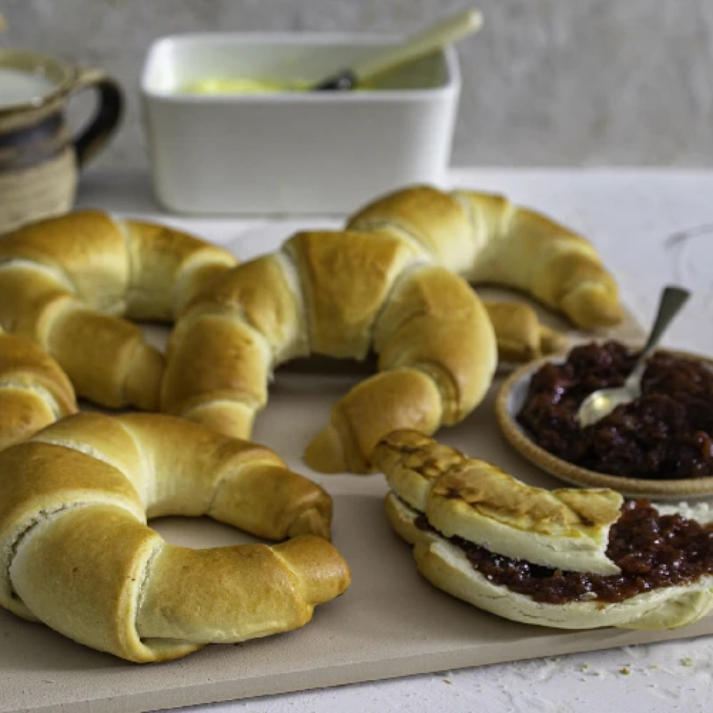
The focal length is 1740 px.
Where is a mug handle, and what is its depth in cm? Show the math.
Position in the image: (101, 113)
Edges: (80, 167), (103, 70)
Apparent size = sqrt((103 - 80)^2 + (167 - 70)^2) = 100 px
Actual size: about 5.6 cm
Depth = focal length * actual size / apparent size = 1740 * 5.6 / 100 = 97.4 cm
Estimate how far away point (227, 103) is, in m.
0.91
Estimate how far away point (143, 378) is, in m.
0.76
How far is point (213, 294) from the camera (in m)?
0.77
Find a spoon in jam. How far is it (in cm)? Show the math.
Position in the image: (633, 380)
Edges: (583, 427), (686, 290)
Apparent size = sqrt((686 - 583)^2 + (427 - 290)^2) = 171 px
Actual size: about 7.3 cm
Depth = focal length * actual size / apparent size = 1740 * 7.3 / 171 = 74.3 cm
